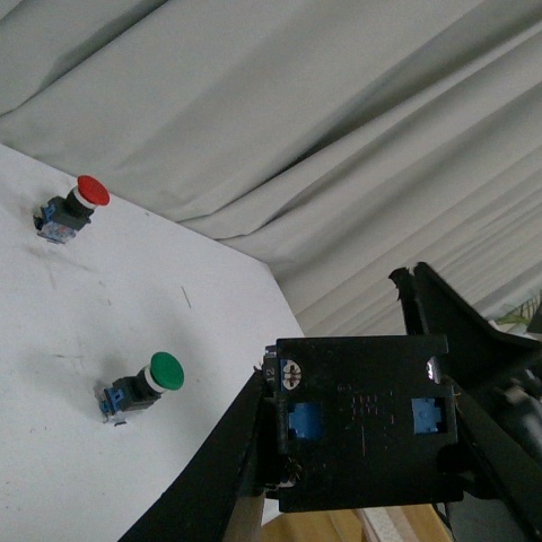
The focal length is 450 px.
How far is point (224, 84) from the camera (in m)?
0.550
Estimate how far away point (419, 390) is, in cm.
8.1
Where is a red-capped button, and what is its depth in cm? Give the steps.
Position in the image: (92, 189)
Edges: (79, 177), (106, 205)
Apparent size = √((106 - 79)² + (205 - 177)²) = 39 px
True size ≈ 3.8 cm
Depth = focal length × true size / apparent size = 450 × 3.8 / 39 = 43.8 cm
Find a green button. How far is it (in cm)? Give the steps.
Position in the image: (166, 372)
Edges: (167, 352), (167, 387)
Apparent size = 387 - 352 = 35 px
True size ≈ 3.3 cm
Depth = focal length × true size / apparent size = 450 × 3.3 / 35 = 42.4 cm
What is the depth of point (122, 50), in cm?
45.0
